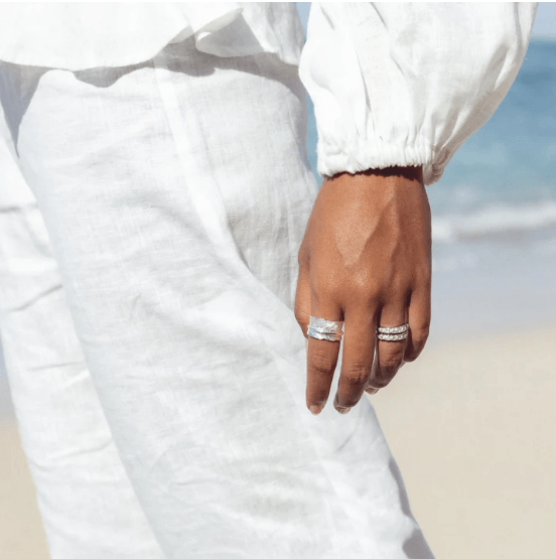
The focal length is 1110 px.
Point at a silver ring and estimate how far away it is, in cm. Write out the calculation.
Location: (325, 329)
Opposite edges: (307, 326), (342, 332)
Apparent size = sqrt((342 - 307)**2 + (332 - 326)**2) = 36 px
Physical size ~ 2.1 cm
Depth = focal length * physical size / apparent size = 1110 * 2.1 / 36 = 64.8 cm
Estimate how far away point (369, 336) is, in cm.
64.5
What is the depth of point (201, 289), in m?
0.679
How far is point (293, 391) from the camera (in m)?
0.698
